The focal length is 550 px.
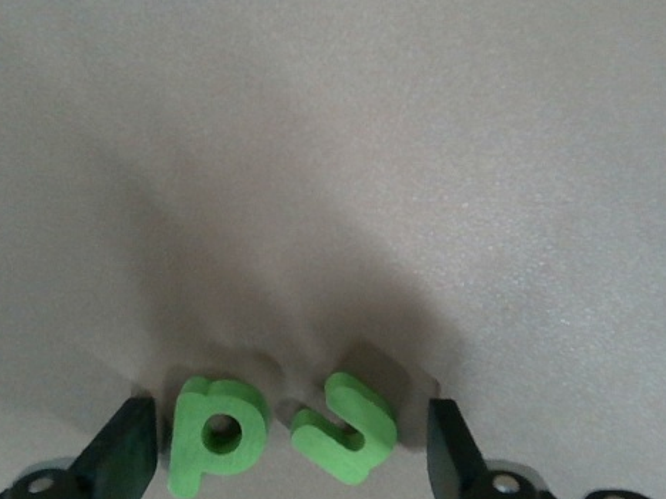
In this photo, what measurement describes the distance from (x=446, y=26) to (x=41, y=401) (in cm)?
13.7

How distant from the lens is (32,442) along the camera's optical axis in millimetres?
146

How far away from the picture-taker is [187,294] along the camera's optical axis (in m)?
0.138

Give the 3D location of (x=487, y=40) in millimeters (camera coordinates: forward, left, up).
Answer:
(126, -36, 48)

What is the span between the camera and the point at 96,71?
123 mm

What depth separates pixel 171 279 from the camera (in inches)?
5.37

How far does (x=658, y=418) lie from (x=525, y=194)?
0.076 metres

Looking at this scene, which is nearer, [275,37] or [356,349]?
[275,37]

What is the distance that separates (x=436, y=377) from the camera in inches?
5.79

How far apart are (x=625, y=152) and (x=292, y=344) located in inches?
3.76

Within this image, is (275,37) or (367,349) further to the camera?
(367,349)

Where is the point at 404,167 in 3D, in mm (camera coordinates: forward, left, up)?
(133, -17, 20)

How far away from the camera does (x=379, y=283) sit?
0.140m

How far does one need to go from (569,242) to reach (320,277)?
6.4 cm

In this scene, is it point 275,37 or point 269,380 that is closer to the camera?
point 275,37

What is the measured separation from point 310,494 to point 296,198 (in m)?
0.083

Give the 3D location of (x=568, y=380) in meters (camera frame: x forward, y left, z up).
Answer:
(0.150, -0.063, -0.035)

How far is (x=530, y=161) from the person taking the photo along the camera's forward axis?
13.4cm

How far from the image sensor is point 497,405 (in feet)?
0.493

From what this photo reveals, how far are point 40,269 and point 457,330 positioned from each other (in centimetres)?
10.6

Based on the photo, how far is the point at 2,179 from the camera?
128mm
